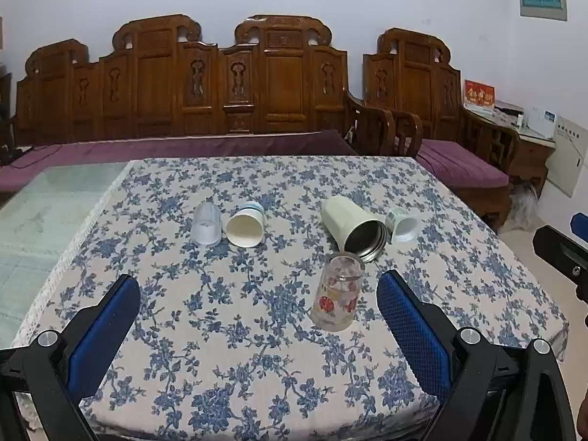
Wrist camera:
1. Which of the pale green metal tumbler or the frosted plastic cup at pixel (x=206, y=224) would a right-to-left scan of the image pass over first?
The pale green metal tumbler
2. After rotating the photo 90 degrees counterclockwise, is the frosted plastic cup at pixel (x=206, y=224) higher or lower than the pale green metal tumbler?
Lower
